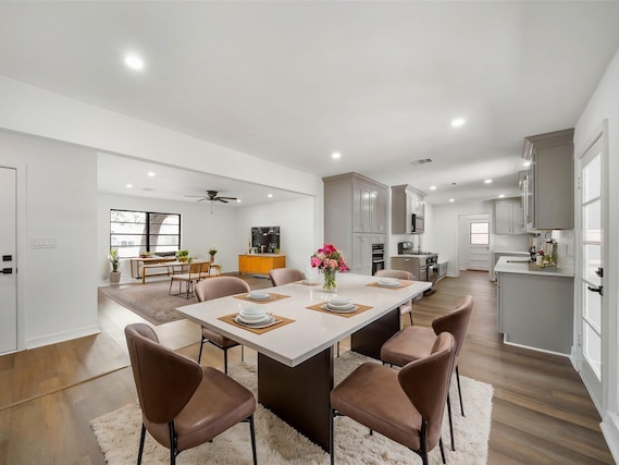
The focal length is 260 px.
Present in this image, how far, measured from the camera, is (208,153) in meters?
3.24

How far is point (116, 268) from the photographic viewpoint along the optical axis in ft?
22.5

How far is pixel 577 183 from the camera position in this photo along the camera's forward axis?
2.85 meters

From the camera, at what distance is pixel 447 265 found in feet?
29.1

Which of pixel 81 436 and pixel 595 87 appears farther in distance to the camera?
pixel 595 87

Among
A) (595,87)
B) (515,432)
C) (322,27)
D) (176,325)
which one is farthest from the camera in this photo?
(176,325)

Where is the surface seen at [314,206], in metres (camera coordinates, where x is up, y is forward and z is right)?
(0.51, 5.17, 0.08)

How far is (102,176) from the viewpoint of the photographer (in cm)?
510

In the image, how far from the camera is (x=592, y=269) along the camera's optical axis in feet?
7.75

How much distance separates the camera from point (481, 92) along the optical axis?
2.25 m

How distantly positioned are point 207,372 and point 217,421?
40cm

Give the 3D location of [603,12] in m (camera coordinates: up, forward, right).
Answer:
(1.16, 1.49, 1.54)

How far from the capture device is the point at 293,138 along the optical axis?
3.21 m

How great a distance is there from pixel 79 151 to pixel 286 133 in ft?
8.87

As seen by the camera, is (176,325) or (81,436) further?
(176,325)

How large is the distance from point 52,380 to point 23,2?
2.83 metres

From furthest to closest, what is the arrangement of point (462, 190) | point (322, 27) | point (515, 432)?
1. point (462, 190)
2. point (515, 432)
3. point (322, 27)

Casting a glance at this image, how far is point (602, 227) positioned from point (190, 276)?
5896 millimetres

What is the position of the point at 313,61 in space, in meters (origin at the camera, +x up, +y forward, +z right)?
(1.16, 1.79, 0.02)

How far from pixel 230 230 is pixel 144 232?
2.87m

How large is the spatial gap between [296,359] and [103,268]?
317 inches

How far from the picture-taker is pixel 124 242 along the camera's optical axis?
7423 mm

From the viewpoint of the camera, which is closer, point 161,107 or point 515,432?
point 515,432
